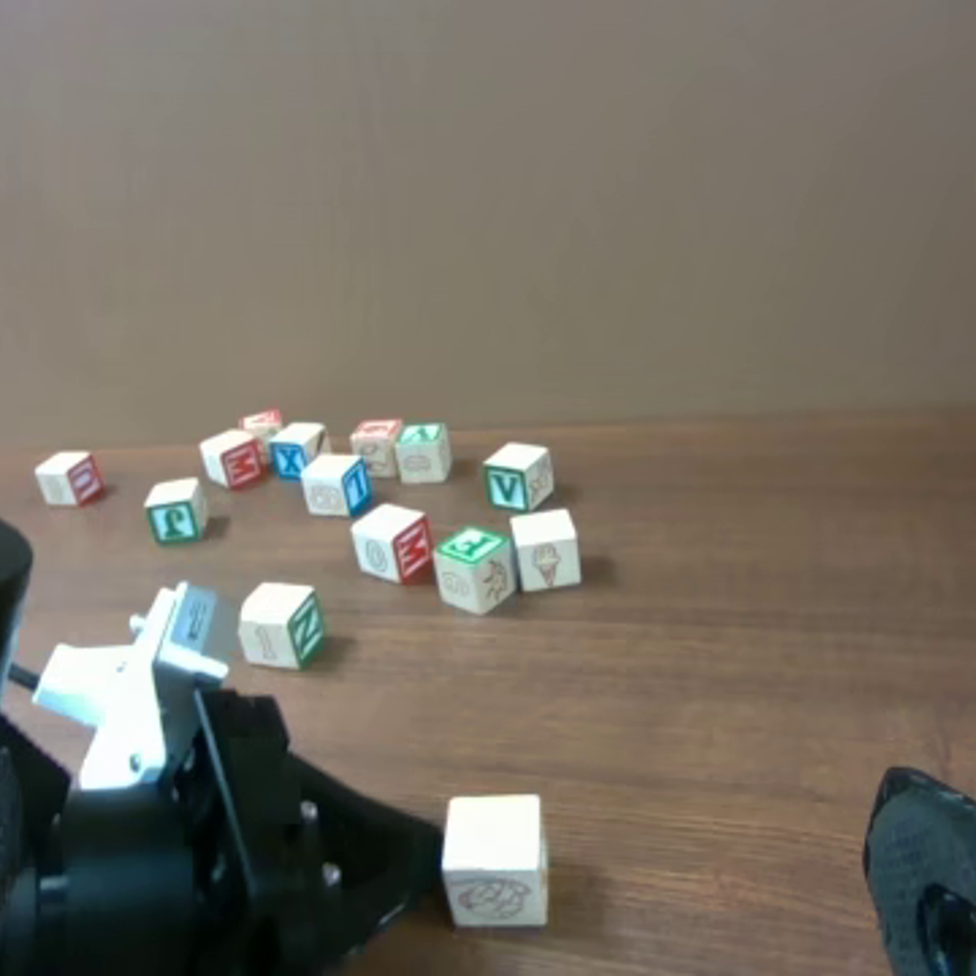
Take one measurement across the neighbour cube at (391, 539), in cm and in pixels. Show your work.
Physical size ≈ 4.0 cm
Opposite edges: (391, 505), (391, 578)
Size in the image = 578 − 505 = 73 px
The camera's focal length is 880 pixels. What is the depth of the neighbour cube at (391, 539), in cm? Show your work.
Distance = focal length × physical size ÷ size in the image = 880 × 4.0 ÷ 73 = 48.2 cm
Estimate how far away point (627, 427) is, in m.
0.609
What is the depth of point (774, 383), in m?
0.584
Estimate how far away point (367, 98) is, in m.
0.561
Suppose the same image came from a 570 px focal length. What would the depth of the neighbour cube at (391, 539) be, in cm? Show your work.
Distance = focal length × physical size ÷ size in the image = 570 × 4.0 ÷ 73 = 31.2 cm
